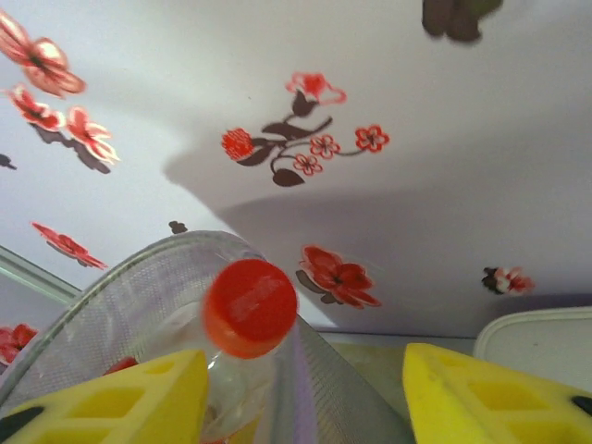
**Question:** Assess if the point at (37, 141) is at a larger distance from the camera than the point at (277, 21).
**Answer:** yes

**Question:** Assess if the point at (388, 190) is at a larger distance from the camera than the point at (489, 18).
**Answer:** yes

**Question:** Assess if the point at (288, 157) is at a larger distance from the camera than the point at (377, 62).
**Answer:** yes

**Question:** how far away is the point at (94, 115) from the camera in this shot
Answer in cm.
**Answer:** around 28.4 centimeters

